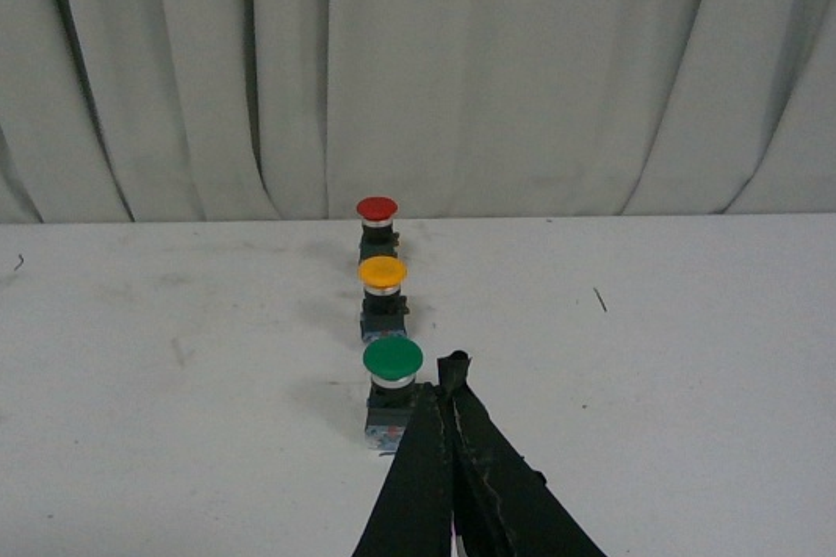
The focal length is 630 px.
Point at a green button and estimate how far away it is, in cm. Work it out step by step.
Pixel: (392, 357)
Edge pixels: (363, 359), (421, 359)
Apparent size = 421 − 363 = 58 px
True size ≈ 3.7 cm
Depth = focal length × true size ÷ apparent size = 630 × 3.7 ÷ 58 = 40.2 cm
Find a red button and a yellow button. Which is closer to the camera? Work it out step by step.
Red button: at (374, 208), depth ≈ 57.6 cm
Yellow button: at (382, 271), depth ≈ 48.6 cm
Depths: 48.6 < 57.6
Closer: yellow button
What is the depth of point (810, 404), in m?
0.456
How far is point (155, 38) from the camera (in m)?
0.590
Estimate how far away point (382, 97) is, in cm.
61.5
